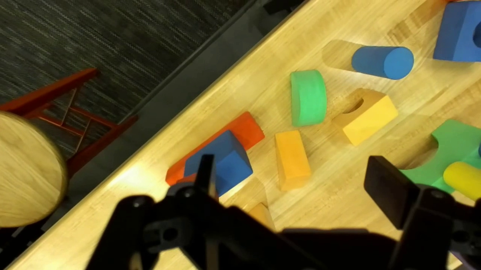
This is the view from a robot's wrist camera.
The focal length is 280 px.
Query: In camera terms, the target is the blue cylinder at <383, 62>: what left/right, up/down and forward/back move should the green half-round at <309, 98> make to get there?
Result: Right by 7.6cm; up by 3.6cm; back by 4.3cm
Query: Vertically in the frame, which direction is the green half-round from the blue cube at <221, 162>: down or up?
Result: Up
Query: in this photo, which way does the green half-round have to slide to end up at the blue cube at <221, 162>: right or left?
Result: Left
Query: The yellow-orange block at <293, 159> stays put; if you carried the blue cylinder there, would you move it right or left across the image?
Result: Left
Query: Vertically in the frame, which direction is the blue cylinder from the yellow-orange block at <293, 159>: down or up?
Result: Up
